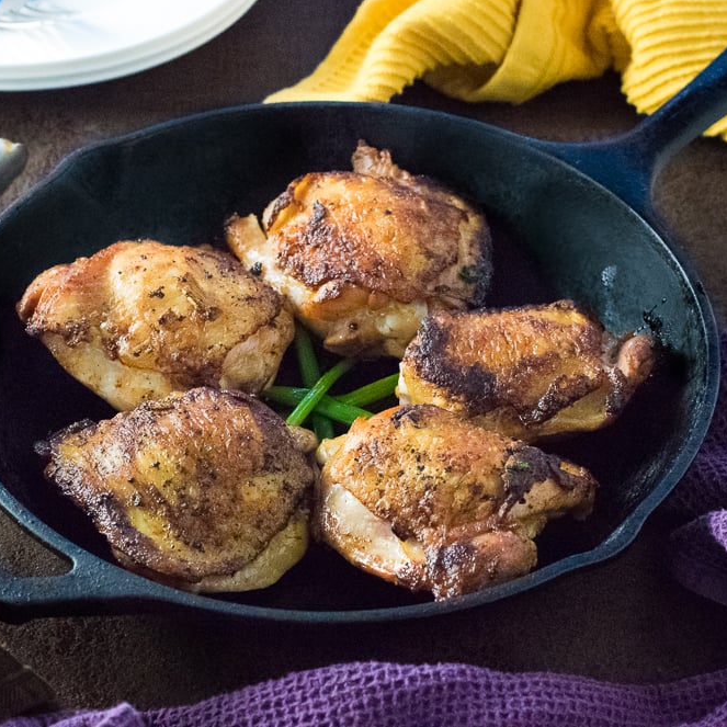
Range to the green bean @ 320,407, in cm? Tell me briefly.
Around 64.2 centimetres.
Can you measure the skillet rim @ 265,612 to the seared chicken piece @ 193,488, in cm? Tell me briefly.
About 6.9 centimetres, straight-line.
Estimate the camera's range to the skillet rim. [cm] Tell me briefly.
The depth is 52.5 centimetres.
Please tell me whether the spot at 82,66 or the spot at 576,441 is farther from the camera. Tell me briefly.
The spot at 82,66, it's more distant.
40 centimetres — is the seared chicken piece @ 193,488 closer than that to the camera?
no
